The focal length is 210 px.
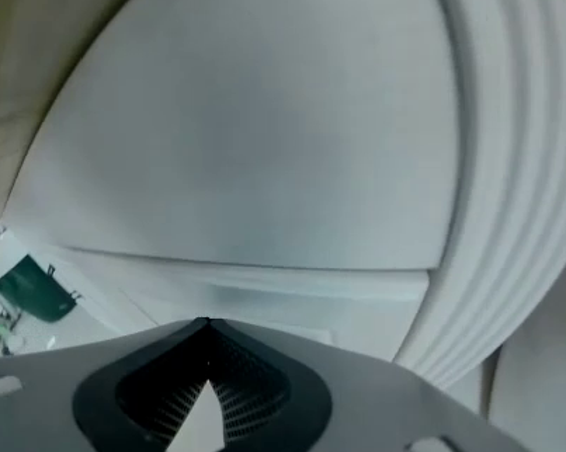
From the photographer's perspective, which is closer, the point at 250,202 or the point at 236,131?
the point at 236,131

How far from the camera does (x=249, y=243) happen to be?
10.8 cm

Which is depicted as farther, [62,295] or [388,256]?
[62,295]

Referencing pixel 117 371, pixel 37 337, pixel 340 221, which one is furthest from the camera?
pixel 37 337

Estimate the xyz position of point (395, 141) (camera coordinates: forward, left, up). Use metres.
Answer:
(0.063, -0.035, 0.025)

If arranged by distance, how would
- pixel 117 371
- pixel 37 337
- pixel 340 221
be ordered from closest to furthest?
pixel 117 371, pixel 340 221, pixel 37 337

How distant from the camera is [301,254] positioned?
105 mm

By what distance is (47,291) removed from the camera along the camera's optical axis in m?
0.747

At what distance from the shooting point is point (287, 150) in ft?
0.233

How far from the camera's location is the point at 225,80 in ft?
0.189

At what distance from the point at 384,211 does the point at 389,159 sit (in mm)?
20

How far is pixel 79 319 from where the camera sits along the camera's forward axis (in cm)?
85.4

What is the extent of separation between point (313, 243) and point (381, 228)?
0.095 feet

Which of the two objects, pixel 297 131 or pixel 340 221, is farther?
pixel 340 221

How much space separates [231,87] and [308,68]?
0.079 ft

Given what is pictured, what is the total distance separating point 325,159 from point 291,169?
0.012 metres

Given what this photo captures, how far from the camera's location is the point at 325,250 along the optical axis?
0.100 meters

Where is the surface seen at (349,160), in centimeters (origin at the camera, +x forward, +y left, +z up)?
(7.0, -2.2, 2.1)

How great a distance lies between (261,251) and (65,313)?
167.2 cm

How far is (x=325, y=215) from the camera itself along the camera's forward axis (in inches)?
3.43

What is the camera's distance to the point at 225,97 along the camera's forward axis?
6.0cm

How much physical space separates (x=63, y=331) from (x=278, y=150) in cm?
166.4

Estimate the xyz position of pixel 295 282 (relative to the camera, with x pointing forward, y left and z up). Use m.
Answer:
(0.121, -0.008, -0.032)
